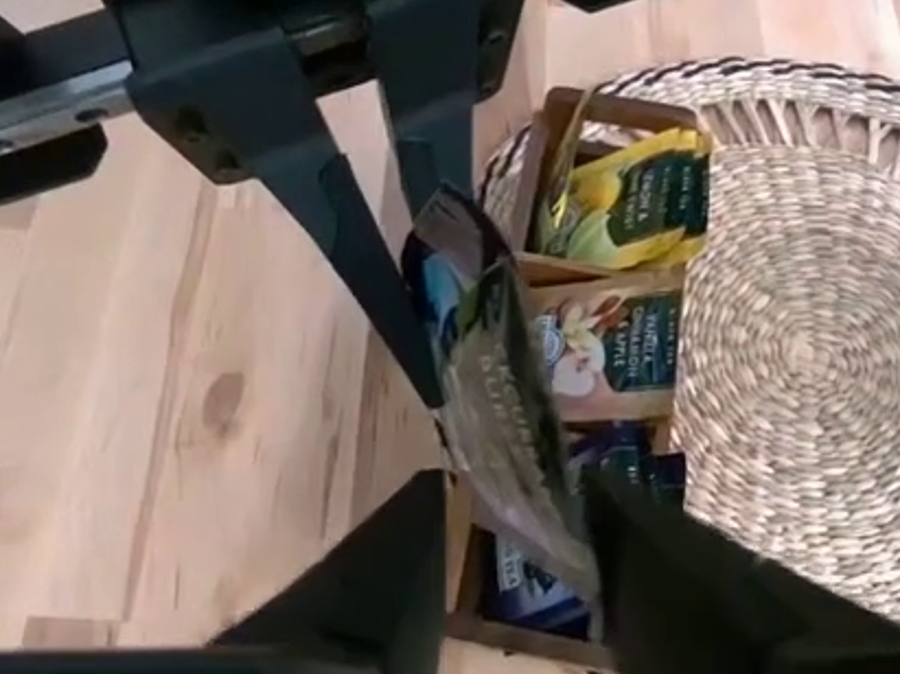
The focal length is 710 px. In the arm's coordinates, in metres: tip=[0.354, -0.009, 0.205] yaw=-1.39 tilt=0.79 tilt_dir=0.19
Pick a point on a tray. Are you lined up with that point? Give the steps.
Tray: at (539, 165)
Going straight down, the gripper lands at: (492, 612)
Gap right in the picture ≈ 0.024 m
Gap up in the picture ≈ 0.196 m
Picture right, in the arm's axes = (cos(yaw), sin(yaw)) = (cos(-1.39), sin(-1.39)) = (0.180, -0.984)
Picture up, in the arm's axes = (-sin(yaw), cos(yaw)) = (0.984, 0.180)
Move = gap right × picture right + gap up × picture up = 0.024 × (0.180, -0.984) + 0.196 × (0.984, 0.180) = (0.197, 0.012) m
New position = tip + move = (0.354, -0.009) + (0.197, 0.012) = (0.551, 0.003) m
Distance to move = √(0.197² + 0.012²) = 0.197 m
Lined up (within 0.02 m)? 0.197 ≥ 0.02, so no
